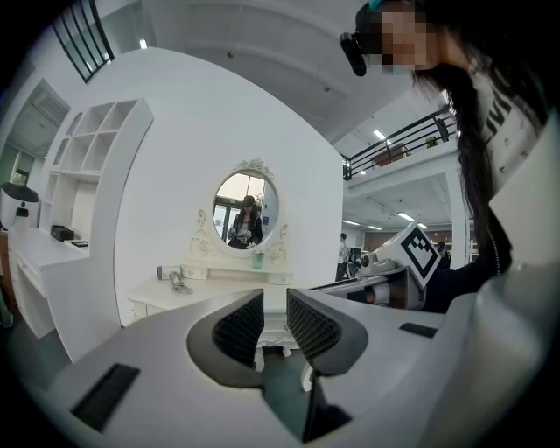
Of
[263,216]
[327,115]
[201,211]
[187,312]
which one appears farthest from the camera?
[327,115]

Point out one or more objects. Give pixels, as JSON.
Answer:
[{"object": "table", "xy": [157, 301]}]

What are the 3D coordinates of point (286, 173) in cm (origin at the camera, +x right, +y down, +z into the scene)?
(6.4, -38.0, 98.0)

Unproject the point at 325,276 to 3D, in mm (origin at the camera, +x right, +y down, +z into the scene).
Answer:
(411, 460, 1056)

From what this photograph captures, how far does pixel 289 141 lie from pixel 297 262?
99.7 cm

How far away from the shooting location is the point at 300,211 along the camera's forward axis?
0.996m

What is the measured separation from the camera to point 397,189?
2198 mm

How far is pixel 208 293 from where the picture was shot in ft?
1.693

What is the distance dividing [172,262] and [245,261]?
48.0cm

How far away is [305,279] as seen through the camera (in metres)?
0.973

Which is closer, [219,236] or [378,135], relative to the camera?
[219,236]

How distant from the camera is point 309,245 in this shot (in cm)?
100.5

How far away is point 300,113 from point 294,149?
3.792m

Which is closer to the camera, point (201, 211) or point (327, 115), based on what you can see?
point (201, 211)

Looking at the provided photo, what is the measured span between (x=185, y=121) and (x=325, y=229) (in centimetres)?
145.9

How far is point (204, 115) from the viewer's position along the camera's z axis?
788 mm

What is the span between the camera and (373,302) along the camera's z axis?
13.5 centimetres

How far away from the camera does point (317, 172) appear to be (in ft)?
3.607
